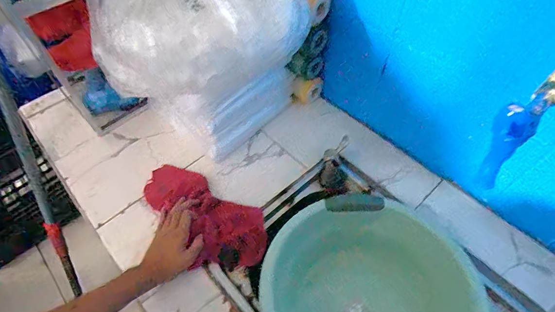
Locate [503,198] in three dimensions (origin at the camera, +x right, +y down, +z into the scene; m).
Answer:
(0.429, 0.081, 0.614)

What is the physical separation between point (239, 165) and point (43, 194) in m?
1.043

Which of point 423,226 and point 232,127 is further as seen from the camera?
point 232,127

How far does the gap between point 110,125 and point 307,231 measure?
520 mm

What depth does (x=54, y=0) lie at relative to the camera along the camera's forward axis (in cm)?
55.1

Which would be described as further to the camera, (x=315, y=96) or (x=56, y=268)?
(x=56, y=268)

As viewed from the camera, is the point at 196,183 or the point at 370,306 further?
the point at 196,183

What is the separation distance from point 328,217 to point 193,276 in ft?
0.865

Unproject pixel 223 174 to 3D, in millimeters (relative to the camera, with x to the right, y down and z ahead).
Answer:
(-117, 39, 696)

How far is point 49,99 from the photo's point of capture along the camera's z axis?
31.75 inches

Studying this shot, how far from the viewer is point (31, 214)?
1.306 meters

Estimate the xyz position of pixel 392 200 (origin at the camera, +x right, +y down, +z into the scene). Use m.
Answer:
(0.229, 0.089, 0.642)

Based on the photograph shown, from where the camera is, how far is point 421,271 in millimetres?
565

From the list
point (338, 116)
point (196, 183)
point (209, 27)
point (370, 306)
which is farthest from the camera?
point (338, 116)

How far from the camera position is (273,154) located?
0.725 meters

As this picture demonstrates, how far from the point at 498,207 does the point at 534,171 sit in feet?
0.386

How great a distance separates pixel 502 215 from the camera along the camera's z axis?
0.633 metres

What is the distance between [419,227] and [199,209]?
1.361 feet

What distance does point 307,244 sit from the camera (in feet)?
1.963

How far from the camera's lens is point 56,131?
0.806m

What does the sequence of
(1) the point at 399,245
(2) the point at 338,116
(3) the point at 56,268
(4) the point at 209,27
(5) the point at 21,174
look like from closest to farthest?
(4) the point at 209,27, (1) the point at 399,245, (2) the point at 338,116, (5) the point at 21,174, (3) the point at 56,268

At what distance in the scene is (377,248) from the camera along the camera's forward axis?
1.948 feet

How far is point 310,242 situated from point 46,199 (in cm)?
122.3
